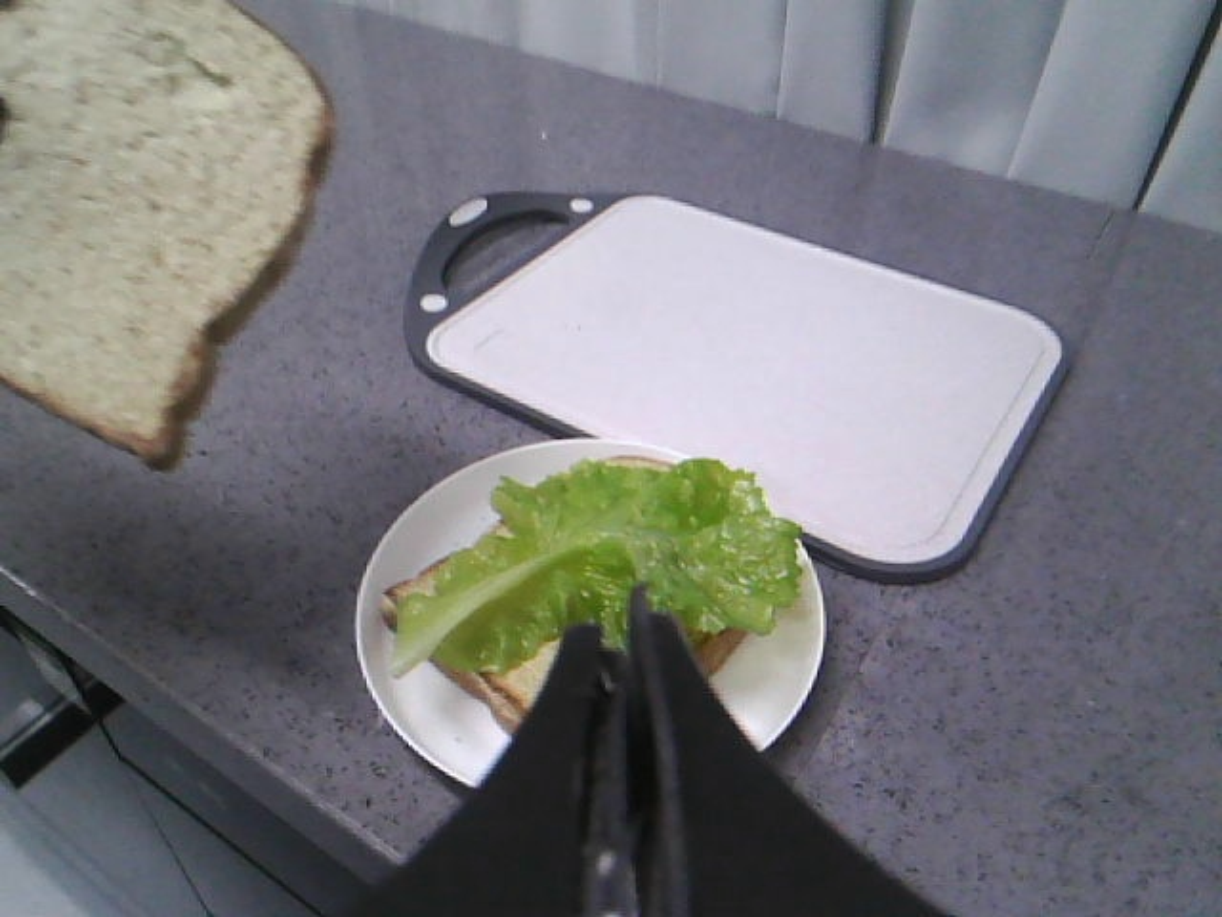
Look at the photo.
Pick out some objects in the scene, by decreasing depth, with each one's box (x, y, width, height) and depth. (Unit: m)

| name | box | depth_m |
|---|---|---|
| white cutting board | [426, 197, 636, 382] | 0.490 |
| white plate | [355, 439, 470, 346] | 0.362 |
| green lettuce leaf | [391, 458, 409, 216] | 0.362 |

